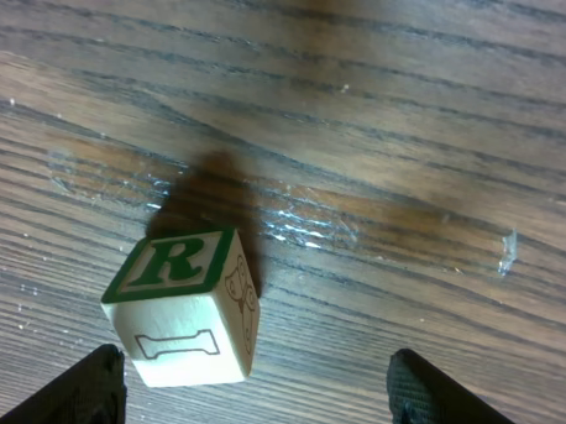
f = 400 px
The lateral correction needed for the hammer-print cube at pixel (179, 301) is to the left.
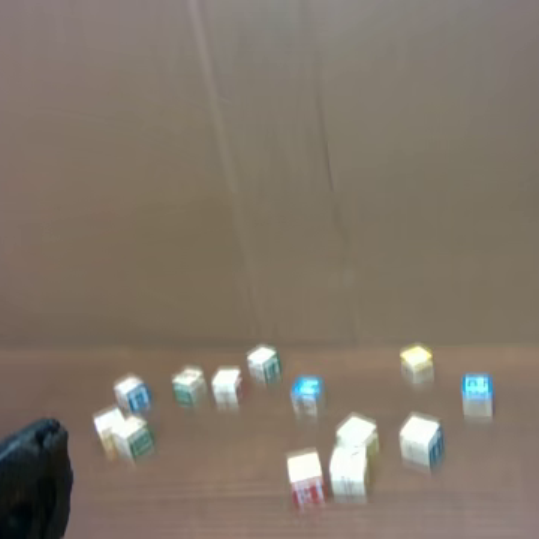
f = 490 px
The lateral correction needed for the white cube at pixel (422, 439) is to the right.
